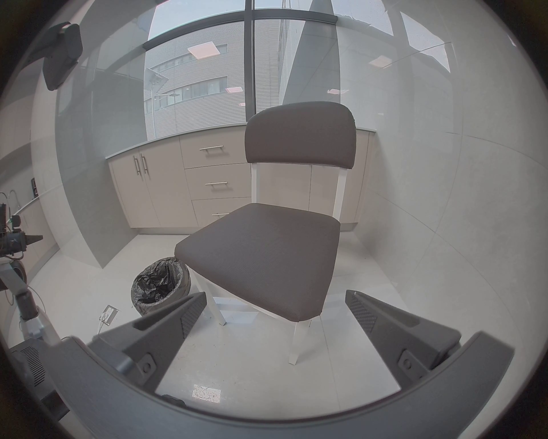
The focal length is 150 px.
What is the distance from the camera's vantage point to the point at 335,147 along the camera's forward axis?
38.7cm

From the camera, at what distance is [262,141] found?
1.590ft

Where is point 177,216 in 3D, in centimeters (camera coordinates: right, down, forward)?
(-74.9, -2.8, 102.8)

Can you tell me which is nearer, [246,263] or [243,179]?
[246,263]

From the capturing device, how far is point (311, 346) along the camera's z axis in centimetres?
45.7

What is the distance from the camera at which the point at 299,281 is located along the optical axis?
0.235 m

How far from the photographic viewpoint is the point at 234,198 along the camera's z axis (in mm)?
968

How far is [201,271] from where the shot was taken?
273 mm

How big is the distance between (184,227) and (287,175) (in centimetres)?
88.4

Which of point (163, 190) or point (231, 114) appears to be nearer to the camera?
point (163, 190)

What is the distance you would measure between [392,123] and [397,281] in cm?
85.8

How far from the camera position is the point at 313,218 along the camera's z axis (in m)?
0.455

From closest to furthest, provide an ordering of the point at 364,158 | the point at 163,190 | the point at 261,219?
the point at 261,219 → the point at 364,158 → the point at 163,190

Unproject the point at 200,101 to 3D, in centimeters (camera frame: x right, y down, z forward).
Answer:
(-65.4, -105.8, 101.4)

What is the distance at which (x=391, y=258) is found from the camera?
2.265 feet

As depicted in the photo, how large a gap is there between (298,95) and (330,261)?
4.533 feet

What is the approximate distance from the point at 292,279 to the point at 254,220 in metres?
0.249

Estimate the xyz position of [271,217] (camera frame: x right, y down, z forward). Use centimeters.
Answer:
(-0.7, -0.7, 46.8)

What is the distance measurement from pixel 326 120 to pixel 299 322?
50.1 centimetres

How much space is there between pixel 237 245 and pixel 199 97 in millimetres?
1448

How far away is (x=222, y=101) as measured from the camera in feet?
3.363

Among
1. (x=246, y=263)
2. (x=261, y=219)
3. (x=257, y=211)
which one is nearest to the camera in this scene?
(x=246, y=263)

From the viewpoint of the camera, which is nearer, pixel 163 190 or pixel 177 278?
pixel 177 278
